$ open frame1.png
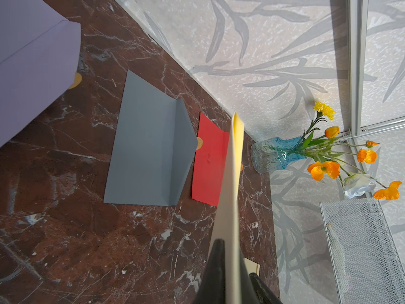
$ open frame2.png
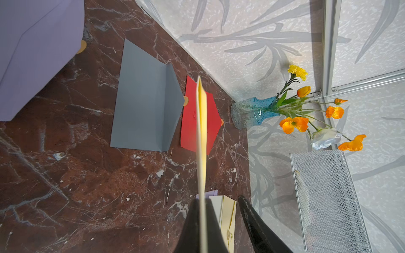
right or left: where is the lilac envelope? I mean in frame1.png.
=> left
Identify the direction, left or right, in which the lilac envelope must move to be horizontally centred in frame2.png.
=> right
